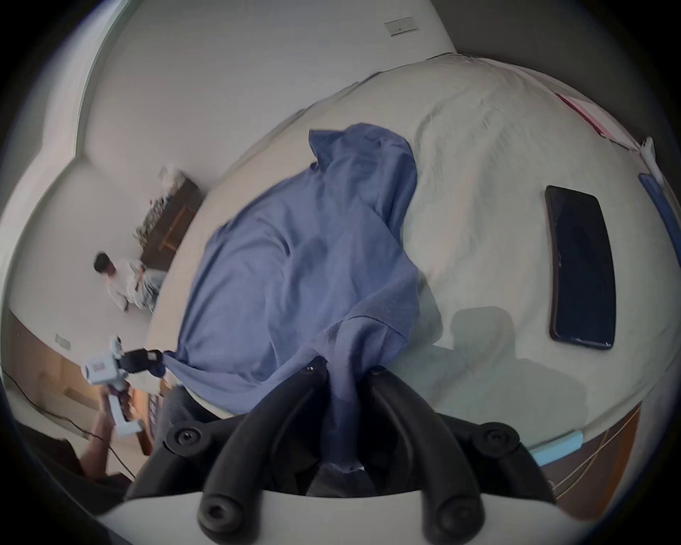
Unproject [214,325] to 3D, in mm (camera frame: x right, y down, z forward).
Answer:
(-224, 93, 306)

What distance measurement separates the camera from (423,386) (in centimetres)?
13.5

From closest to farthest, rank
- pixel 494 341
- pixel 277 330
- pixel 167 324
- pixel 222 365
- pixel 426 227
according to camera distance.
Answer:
pixel 494 341 → pixel 426 227 → pixel 277 330 → pixel 222 365 → pixel 167 324

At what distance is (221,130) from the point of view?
1.072 metres

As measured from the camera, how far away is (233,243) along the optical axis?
16.63 inches

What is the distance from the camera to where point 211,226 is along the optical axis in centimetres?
67.9

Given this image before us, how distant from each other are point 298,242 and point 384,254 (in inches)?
5.35

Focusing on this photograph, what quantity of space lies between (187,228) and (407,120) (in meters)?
1.716

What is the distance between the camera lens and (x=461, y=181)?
0.639 feet

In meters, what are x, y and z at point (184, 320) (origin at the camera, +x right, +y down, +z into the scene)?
(-0.387, 0.118, 0.393)

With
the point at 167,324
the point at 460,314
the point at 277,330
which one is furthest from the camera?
the point at 167,324

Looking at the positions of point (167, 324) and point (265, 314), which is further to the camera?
point (167, 324)

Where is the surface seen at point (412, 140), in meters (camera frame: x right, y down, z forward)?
(0.121, -0.223, 0.277)

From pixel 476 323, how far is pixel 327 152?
0.366 meters

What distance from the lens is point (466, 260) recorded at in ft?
0.516

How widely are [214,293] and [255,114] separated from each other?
1337mm

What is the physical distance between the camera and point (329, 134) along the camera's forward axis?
34.7cm

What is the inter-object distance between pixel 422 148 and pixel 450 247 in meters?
0.190

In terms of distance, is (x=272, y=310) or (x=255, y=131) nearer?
(x=272, y=310)

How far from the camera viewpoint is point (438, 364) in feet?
0.447

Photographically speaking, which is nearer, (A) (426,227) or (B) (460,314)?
(B) (460,314)

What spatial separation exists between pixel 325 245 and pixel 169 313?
2.380ft

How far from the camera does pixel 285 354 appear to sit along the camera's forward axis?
0.198 meters
